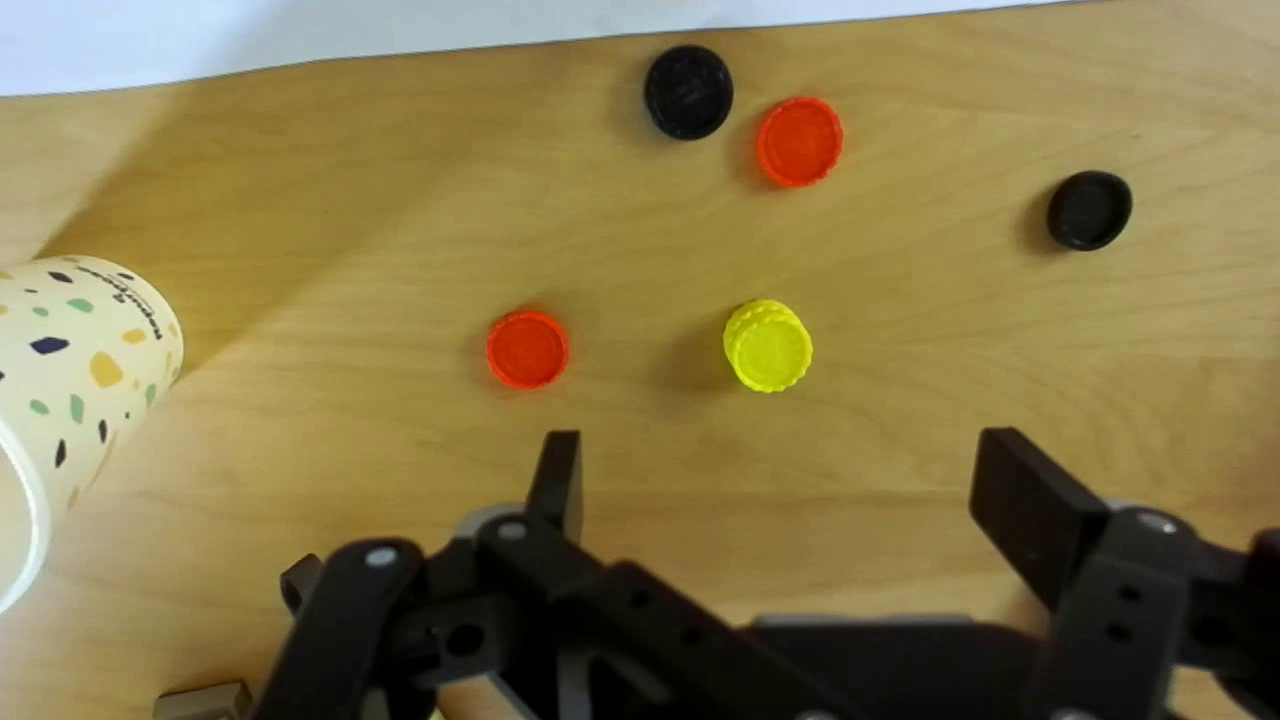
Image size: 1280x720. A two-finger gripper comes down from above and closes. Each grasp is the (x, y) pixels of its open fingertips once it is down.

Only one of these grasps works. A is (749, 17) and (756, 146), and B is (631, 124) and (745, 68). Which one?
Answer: B

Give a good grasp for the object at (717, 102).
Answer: [[671, 166], [701, 15]]

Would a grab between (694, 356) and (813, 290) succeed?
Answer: Yes

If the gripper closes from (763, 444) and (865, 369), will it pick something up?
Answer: No

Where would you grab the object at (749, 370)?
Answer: [[710, 380], [817, 300]]

